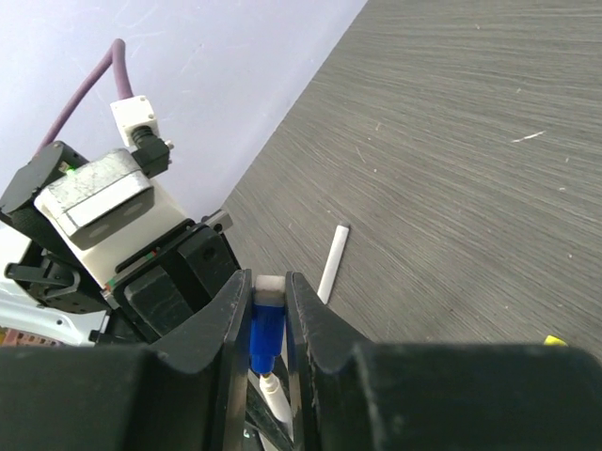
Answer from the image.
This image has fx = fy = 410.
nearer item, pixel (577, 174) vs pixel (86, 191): Pixel (86, 191).
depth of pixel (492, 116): 38.4 cm.
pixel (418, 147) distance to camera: 43.5 cm.
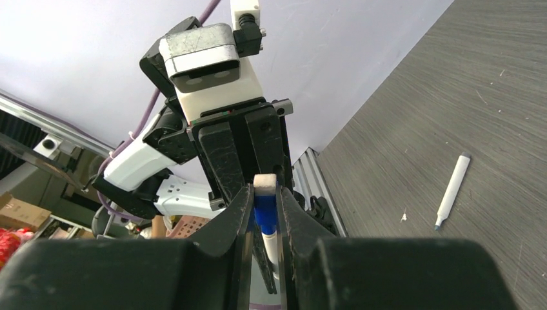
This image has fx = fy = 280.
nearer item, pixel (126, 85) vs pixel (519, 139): Pixel (519, 139).
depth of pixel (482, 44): 44.2 cm.
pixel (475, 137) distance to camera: 37.4 cm.
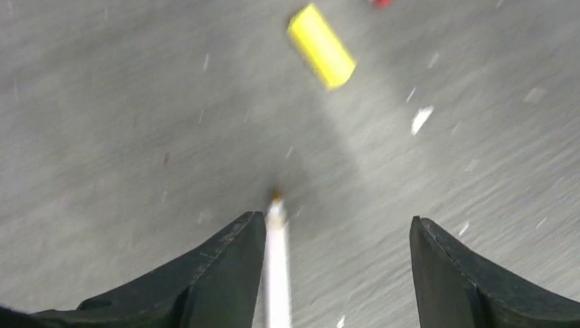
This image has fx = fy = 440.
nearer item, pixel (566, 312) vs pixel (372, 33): Pixel (566, 312).
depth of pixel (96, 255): 18.1 cm.
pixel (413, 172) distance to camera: 20.2 cm.
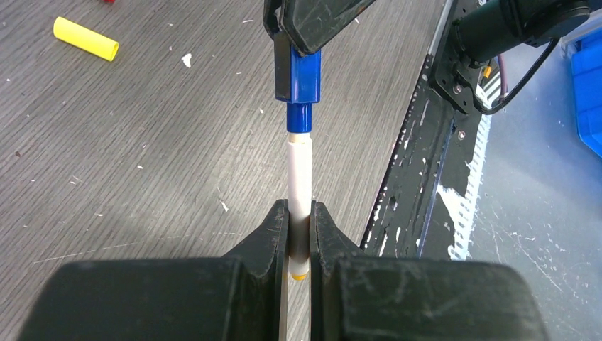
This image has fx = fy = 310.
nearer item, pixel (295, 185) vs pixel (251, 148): Pixel (295, 185).
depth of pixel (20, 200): 15.5 cm.
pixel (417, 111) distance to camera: 33.1 cm.
